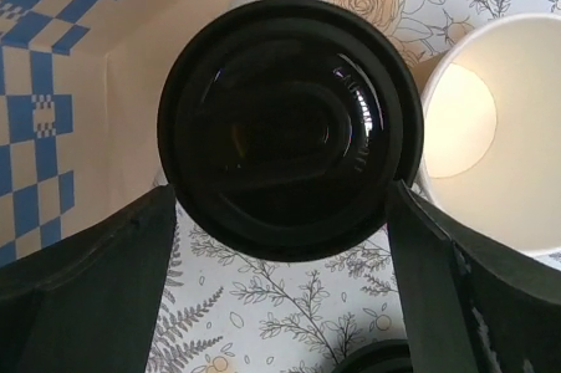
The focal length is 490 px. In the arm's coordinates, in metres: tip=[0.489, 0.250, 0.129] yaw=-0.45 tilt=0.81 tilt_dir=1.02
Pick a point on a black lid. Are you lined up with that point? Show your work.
Black lid: at (291, 118)
Where the gripper would land if it went straight down: (278, 189)
Gap right in the picture ≈ 0.005 m
Gap up in the picture ≈ 0.024 m
Picture right, in the arm's axes = (cos(yaw), sin(yaw)) = (cos(-0.45), sin(-0.45)) = (0.900, -0.435)
Picture up, in the arm's axes = (-sin(yaw), cos(yaw)) = (0.435, 0.900)
Move = gap right × picture right + gap up × picture up = 0.005 × (0.900, -0.435) + 0.024 × (0.435, 0.900) = (0.015, 0.019) m
Goal = tip + move = (0.489, 0.250) + (0.015, 0.019) = (0.504, 0.269) m
Length of the move = √(0.015² + 0.019²) = 0.024 m
Lined up (within 0.02 m)? 0.024 ≥ 0.02, so no
